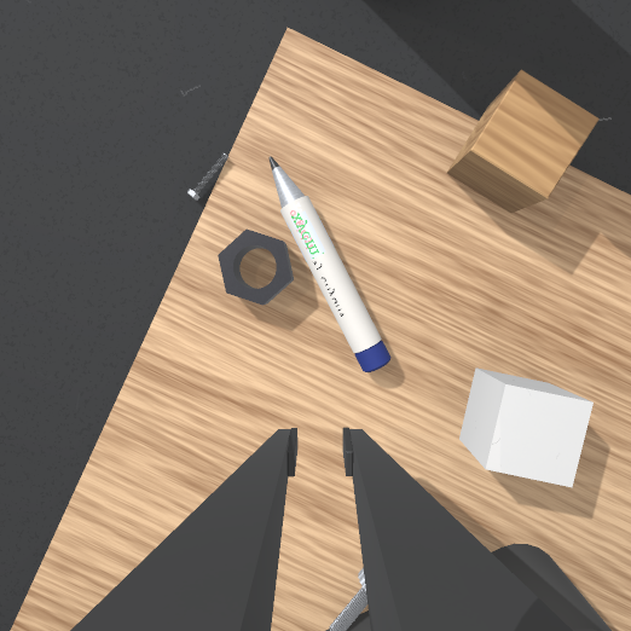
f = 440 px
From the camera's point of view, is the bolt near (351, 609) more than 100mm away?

Yes.

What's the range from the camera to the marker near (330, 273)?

170mm.

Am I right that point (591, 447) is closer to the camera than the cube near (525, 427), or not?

No.

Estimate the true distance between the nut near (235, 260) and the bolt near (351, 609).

Looks like 149mm.

